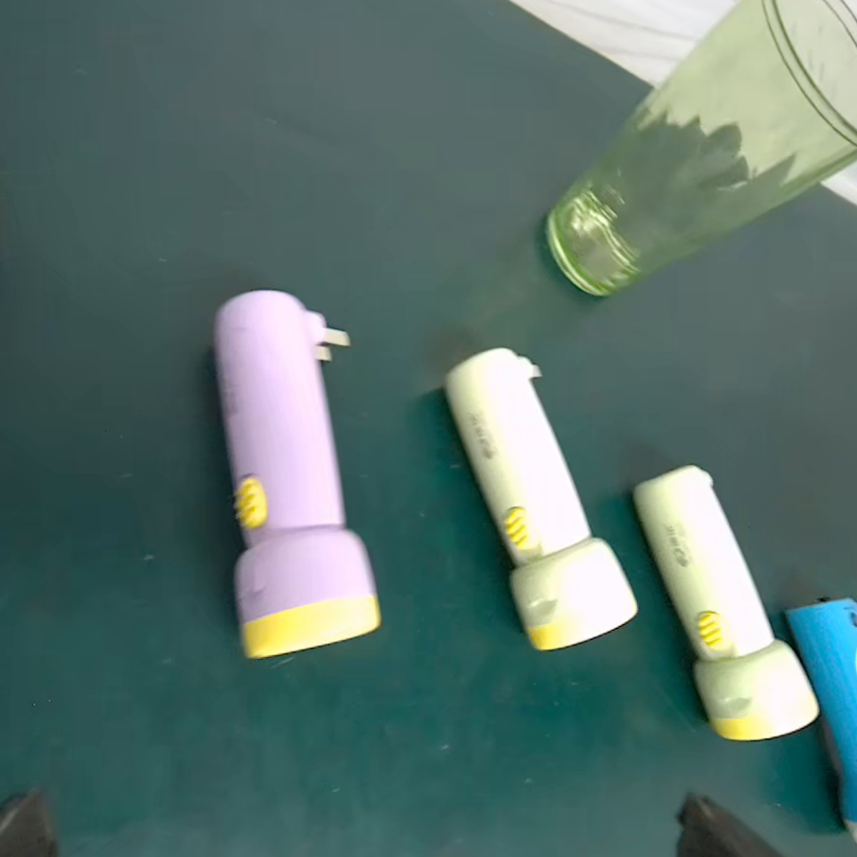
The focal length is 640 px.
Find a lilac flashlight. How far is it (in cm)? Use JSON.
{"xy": [302, 569], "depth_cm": 20.2}
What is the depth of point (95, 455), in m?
0.222
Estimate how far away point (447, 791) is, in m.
0.249
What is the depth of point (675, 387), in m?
0.383
